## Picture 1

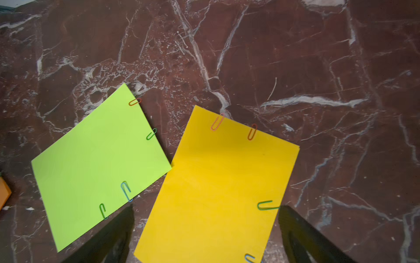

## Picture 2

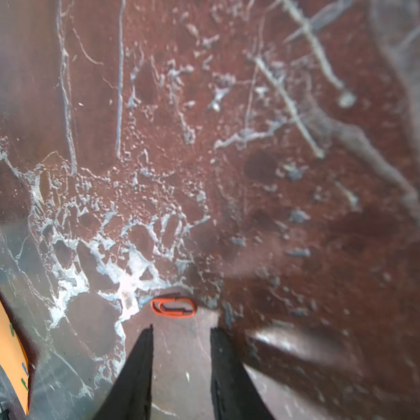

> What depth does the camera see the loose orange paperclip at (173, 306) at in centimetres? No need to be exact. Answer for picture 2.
11cm
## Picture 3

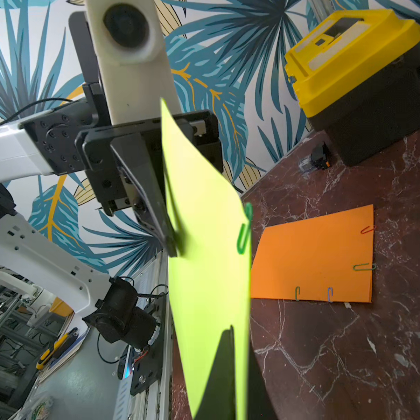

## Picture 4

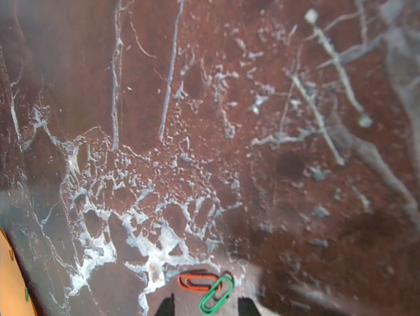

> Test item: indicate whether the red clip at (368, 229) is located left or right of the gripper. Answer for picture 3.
right
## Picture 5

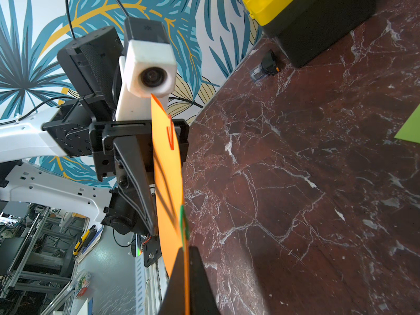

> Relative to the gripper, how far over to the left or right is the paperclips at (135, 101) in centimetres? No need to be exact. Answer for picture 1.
left by 12cm
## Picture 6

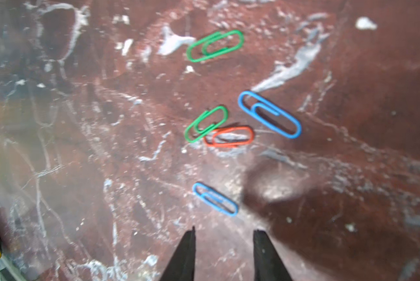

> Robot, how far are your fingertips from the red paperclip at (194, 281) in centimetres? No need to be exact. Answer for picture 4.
3cm
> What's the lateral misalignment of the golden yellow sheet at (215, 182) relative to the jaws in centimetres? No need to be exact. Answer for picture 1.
right by 1cm
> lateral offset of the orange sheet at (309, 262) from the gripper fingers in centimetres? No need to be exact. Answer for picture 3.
right by 12cm
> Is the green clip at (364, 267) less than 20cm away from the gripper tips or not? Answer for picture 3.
no
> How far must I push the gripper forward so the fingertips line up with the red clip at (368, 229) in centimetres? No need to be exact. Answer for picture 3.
23cm
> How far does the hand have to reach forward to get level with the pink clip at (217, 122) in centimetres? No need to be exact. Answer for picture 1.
13cm
